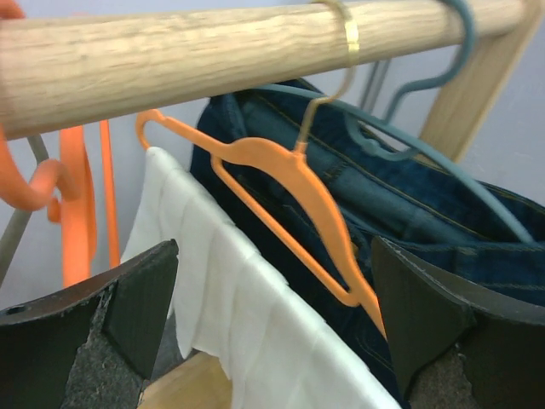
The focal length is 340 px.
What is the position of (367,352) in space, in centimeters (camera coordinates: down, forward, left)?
(15.7, 35.5, -9.6)

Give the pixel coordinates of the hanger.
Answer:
(289, 170)

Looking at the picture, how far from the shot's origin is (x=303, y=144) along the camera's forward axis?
0.185 meters

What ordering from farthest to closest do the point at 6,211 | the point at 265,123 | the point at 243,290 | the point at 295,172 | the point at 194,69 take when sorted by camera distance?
the point at 6,211, the point at 265,123, the point at 243,290, the point at 295,172, the point at 194,69

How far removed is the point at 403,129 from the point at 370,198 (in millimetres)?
472

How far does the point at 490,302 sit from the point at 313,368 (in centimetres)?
22.5

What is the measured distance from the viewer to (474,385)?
0.234 feet

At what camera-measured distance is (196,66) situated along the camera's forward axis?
10.2cm

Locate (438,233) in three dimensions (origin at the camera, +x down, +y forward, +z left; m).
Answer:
(0.021, 0.258, -0.125)

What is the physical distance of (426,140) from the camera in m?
0.348

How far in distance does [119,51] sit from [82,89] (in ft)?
0.047

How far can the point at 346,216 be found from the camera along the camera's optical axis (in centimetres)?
30.4

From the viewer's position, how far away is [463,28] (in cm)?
18.5

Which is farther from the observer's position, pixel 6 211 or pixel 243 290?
pixel 6 211

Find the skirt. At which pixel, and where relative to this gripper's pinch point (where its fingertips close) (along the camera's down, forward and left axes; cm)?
(256, 316), offset (7.7, 14.0, 1.6)

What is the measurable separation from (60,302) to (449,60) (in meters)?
0.679

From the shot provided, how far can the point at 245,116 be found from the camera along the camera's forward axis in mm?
328

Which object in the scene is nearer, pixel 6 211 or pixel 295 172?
pixel 295 172

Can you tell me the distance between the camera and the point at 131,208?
1.663 ft
